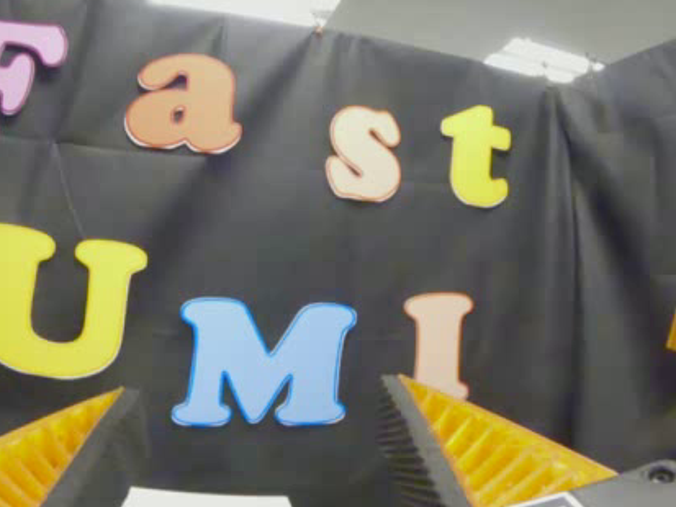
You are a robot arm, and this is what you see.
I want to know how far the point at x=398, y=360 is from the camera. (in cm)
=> 116.2 centimeters or so.
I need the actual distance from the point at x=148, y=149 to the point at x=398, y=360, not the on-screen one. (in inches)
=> Just about 29.7 inches.
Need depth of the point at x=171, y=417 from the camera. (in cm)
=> 99.6 centimeters or so.
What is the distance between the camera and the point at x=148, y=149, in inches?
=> Maybe 39.2 inches.
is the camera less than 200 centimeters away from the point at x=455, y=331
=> Yep.
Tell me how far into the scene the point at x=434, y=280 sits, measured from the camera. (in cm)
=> Around 121.2 centimeters.
